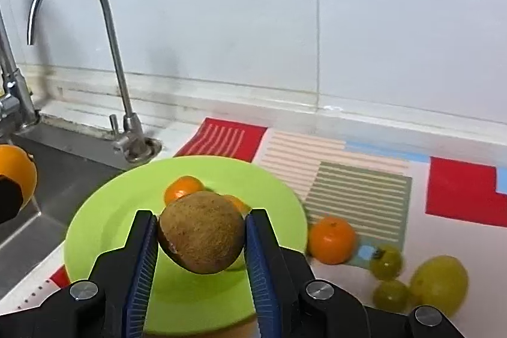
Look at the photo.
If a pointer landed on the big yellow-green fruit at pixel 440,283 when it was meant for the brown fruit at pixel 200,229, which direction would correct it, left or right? left
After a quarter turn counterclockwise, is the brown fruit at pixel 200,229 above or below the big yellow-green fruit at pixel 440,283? below
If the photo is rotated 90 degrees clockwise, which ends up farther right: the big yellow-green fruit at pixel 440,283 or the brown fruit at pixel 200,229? the brown fruit
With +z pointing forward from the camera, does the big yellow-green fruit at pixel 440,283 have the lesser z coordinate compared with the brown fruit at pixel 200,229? no
